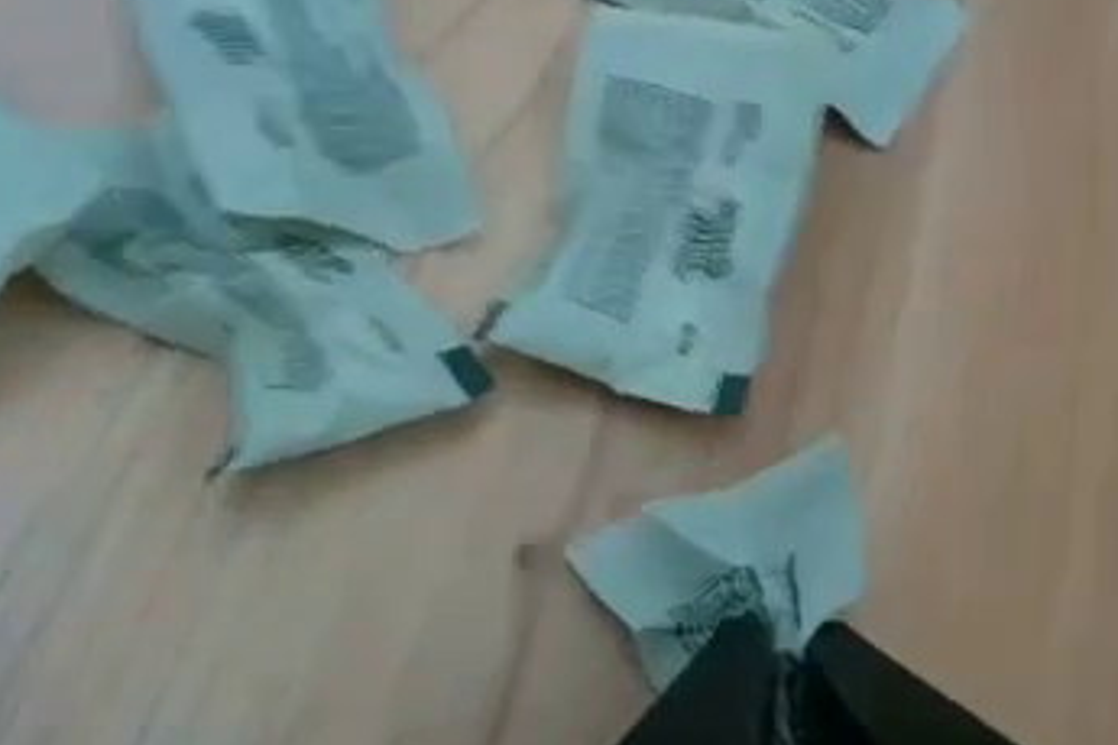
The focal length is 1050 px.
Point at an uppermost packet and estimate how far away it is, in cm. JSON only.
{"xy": [309, 111], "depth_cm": 13.3}
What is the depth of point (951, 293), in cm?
14.2
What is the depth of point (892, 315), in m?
0.138
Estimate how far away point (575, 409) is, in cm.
12.5
